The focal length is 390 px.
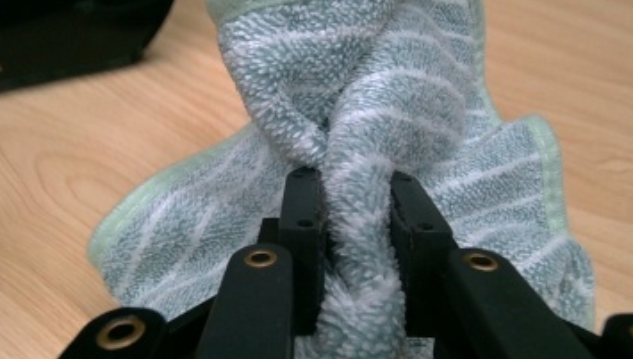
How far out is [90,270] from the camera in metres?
0.148

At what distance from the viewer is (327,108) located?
115mm

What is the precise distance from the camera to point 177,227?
0.332 ft

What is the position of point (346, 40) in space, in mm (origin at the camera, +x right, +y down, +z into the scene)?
(8, -38, 107)

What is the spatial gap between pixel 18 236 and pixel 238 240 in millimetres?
107

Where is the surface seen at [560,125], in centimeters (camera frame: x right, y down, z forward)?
(13.1, -2.9, 20.7)

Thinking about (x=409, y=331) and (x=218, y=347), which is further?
(x=409, y=331)

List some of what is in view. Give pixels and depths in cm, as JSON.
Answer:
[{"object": "striped towel", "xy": [386, 88], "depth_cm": 11.0}]

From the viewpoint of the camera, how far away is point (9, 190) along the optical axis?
0.164m

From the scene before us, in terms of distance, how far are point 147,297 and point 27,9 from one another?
0.151m

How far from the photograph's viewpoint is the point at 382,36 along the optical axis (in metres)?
0.118

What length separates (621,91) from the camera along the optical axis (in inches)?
8.88

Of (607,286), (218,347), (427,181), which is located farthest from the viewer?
(607,286)

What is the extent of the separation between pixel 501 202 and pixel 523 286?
69 millimetres

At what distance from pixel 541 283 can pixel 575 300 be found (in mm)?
21

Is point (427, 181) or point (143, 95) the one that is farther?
point (143, 95)

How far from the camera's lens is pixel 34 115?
18.9 centimetres

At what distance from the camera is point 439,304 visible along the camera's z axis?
79mm
